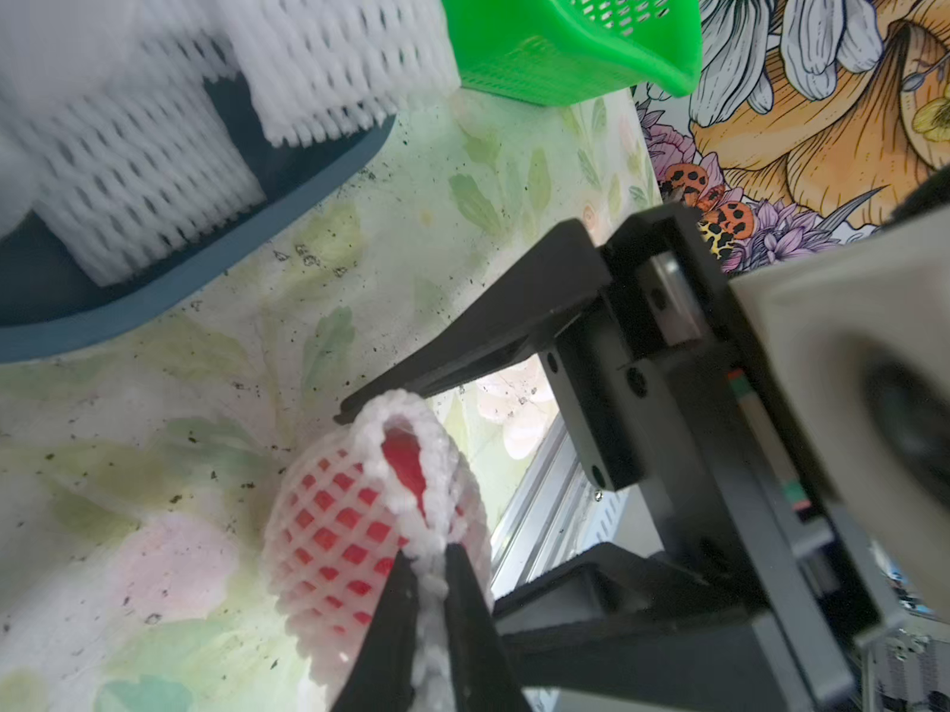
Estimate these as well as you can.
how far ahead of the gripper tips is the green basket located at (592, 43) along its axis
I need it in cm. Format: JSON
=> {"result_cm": 14.0}
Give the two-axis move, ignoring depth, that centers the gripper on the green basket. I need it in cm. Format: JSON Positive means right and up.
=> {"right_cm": 6.6, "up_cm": 11.8}
